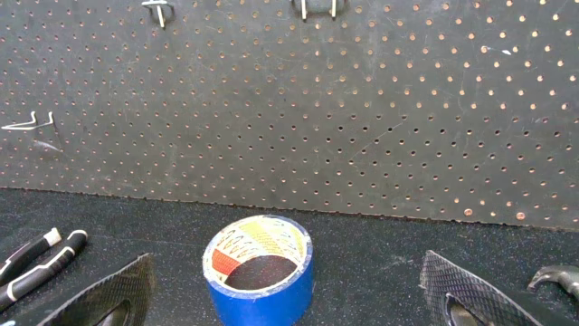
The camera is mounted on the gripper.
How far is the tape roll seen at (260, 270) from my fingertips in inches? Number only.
8.1
